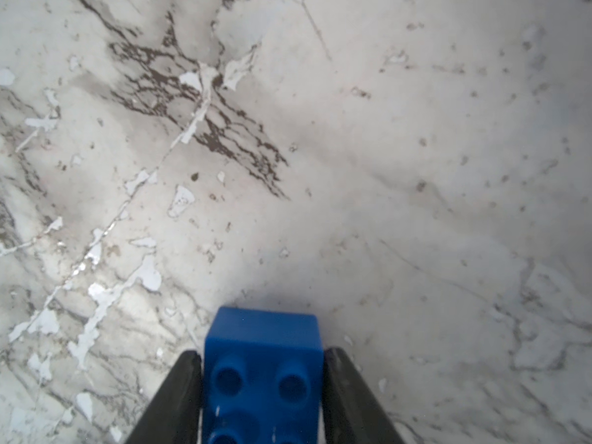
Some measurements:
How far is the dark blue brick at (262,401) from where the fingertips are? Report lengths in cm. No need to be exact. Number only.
1
